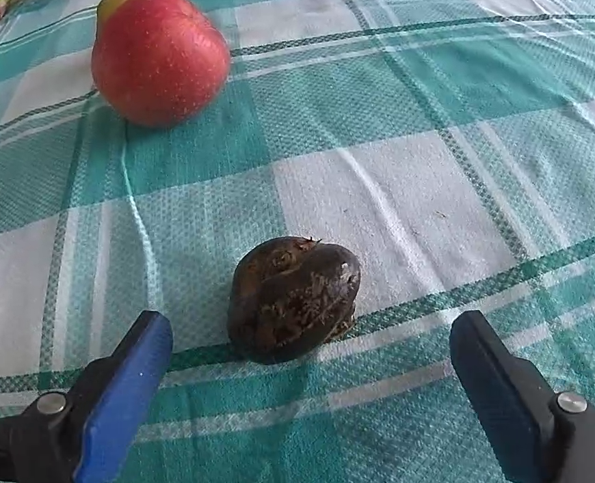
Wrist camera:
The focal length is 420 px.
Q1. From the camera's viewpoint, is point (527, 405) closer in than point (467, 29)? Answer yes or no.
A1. yes

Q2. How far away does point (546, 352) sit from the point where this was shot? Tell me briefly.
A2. 0.116 metres from the camera.

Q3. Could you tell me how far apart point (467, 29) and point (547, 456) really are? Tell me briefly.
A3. I'd say 0.252 metres.

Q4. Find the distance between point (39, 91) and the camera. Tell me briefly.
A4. I'd estimate 0.242 metres.

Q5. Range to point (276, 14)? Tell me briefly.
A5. Looks like 0.260 metres.

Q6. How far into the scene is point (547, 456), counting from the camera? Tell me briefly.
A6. I'd estimate 0.060 metres.

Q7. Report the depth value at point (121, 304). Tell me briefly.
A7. Point (121, 304) sits about 0.142 metres away.

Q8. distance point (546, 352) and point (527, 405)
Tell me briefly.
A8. Somewhere around 0.056 metres.

